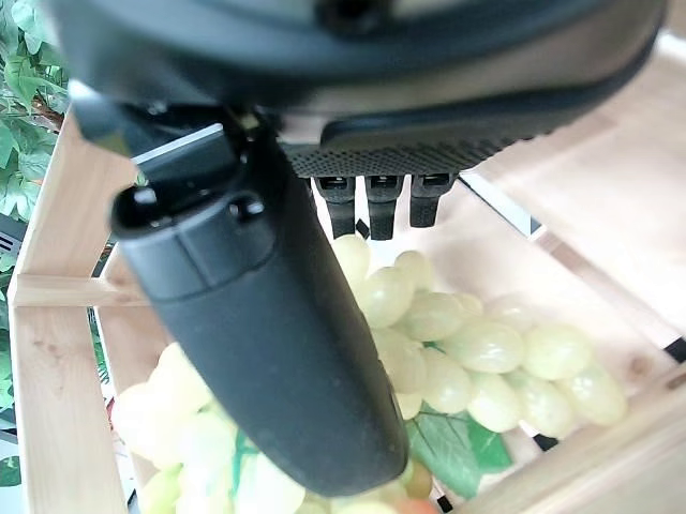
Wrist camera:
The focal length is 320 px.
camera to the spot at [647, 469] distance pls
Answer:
Maybe 12.7 cm.
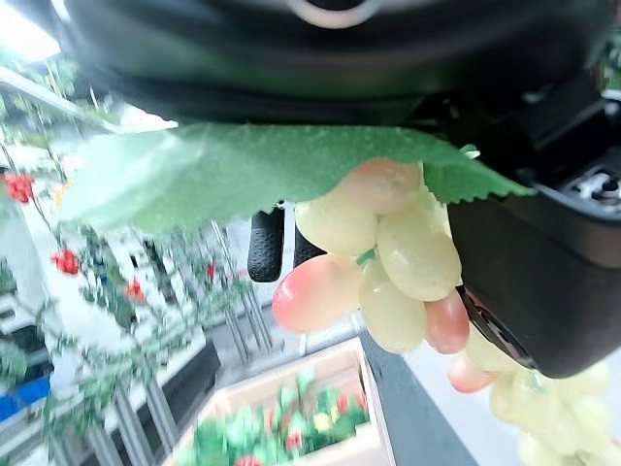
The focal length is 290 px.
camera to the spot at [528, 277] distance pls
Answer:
Maybe 6.1 cm.
